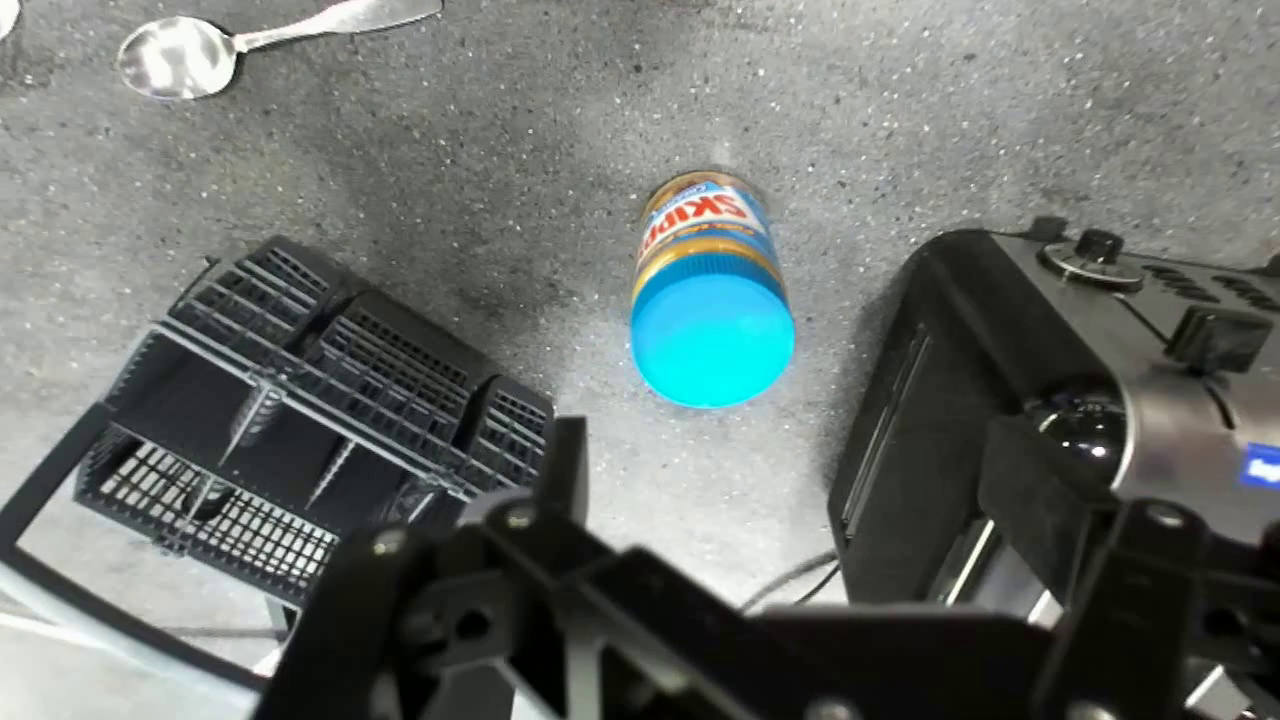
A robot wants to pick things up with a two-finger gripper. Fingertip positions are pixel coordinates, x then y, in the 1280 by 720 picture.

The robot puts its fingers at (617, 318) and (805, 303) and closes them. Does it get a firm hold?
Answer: Yes

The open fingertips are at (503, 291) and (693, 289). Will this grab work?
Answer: No

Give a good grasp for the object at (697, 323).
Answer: [[614, 318], [808, 301]]

